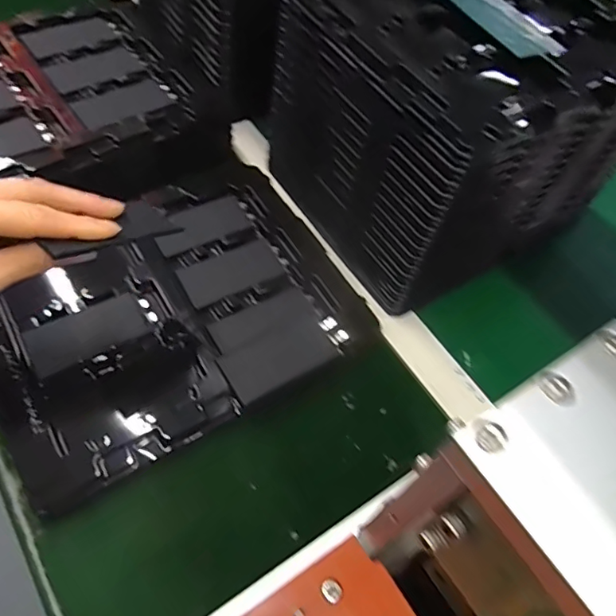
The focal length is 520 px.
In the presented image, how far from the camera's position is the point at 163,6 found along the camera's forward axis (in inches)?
23.46

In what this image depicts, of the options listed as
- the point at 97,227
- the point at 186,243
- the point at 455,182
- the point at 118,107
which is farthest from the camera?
the point at 118,107

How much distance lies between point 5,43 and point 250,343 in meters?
0.396

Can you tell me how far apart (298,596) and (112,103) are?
1.474 feet

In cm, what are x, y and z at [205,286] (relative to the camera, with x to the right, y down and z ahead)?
(-8.4, -1.8, 43.5)

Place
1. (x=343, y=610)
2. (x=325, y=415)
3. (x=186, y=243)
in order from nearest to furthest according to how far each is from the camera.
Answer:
1. (x=343, y=610)
2. (x=325, y=415)
3. (x=186, y=243)

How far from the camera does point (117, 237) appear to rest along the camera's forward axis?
31.8 centimetres

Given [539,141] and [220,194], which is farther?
[220,194]

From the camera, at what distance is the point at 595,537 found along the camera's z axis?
0.138 m

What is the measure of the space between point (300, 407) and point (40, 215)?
22.4 centimetres

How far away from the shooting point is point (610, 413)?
0.520 feet

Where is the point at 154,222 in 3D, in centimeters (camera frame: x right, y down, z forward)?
(-9.6, -5.4, 33.4)

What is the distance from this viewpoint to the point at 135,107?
506 millimetres

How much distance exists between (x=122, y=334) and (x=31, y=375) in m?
0.066

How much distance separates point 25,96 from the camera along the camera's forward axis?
48.3cm

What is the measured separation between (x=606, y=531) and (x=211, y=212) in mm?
403

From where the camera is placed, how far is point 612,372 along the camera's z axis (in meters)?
0.165

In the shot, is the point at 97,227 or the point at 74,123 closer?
the point at 97,227

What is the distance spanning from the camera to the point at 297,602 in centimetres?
24.1

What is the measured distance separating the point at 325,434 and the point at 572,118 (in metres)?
0.294

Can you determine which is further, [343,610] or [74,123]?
[74,123]

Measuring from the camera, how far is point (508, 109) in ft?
1.119

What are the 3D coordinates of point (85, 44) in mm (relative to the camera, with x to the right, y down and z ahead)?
(-223, -265, 531)
